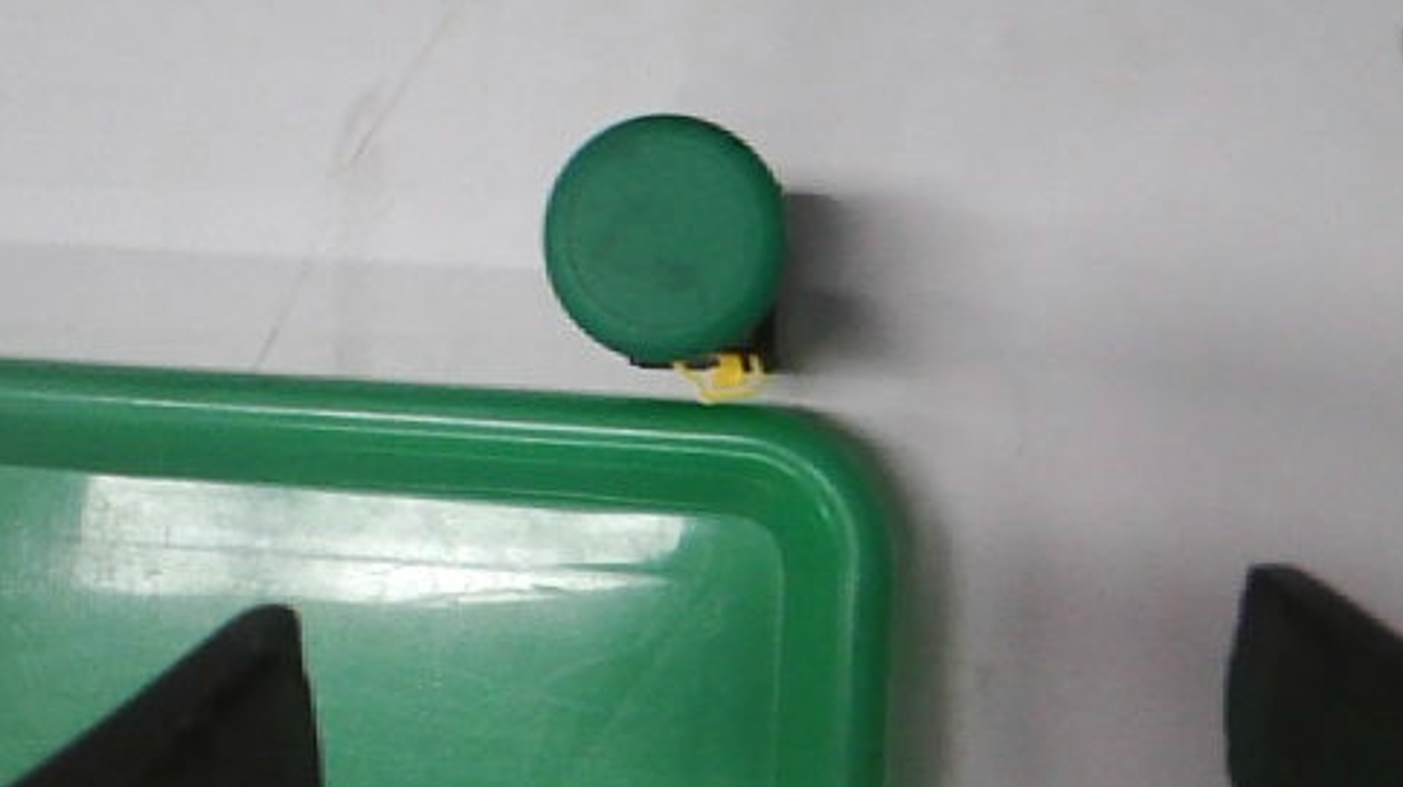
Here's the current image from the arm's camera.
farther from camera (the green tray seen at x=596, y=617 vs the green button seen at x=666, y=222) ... The green tray
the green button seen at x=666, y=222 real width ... 3.7 centimeters
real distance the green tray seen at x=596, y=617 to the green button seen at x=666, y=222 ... 10.5 centimeters
